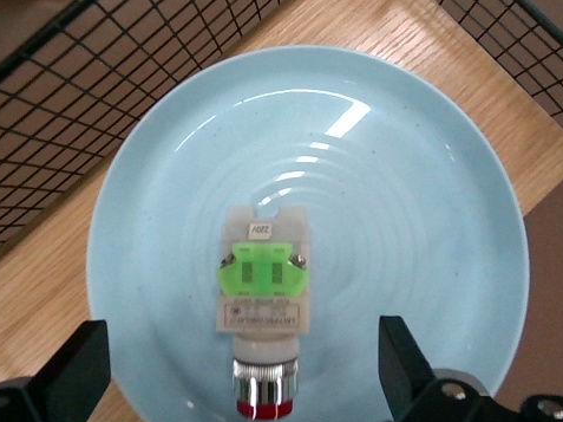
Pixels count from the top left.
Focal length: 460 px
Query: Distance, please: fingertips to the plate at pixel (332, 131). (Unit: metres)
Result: 0.097
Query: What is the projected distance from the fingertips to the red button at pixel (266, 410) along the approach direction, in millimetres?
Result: 9
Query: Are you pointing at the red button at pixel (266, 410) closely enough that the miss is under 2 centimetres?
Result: No.
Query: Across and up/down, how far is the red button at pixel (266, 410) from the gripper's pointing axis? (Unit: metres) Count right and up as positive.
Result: 0.006, -0.038
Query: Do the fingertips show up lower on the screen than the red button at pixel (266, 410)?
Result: No.
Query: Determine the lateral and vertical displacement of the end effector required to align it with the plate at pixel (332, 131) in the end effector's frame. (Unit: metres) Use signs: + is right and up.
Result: 0.037, 0.068
